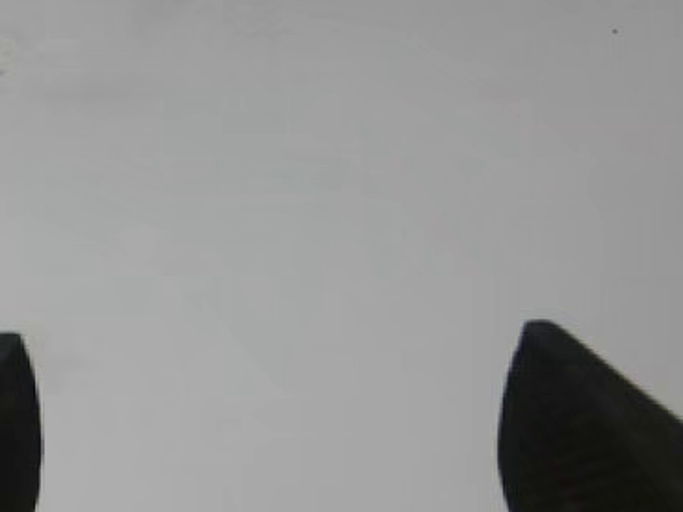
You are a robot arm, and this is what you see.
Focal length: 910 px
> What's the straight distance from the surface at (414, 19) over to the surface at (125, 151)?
Best guess: 17.5 centimetres.
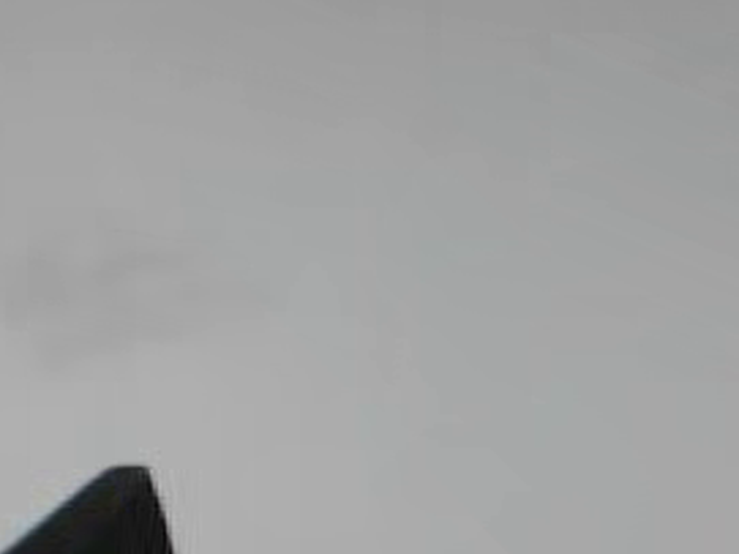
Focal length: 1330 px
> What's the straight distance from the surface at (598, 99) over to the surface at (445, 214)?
Best guess: 4.9 centimetres.
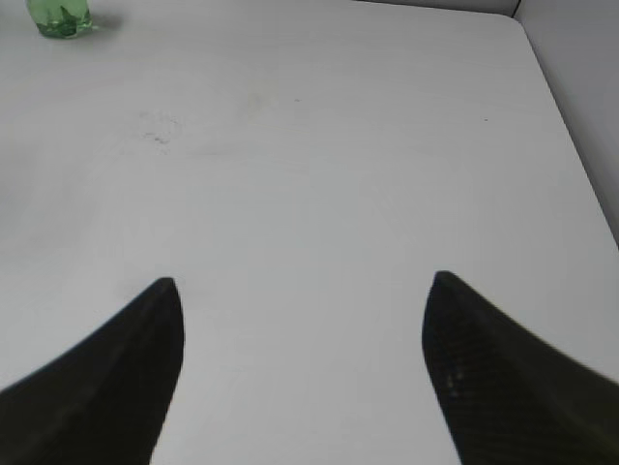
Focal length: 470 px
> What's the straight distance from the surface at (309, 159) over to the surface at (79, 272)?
Best guess: 21.0 centimetres.
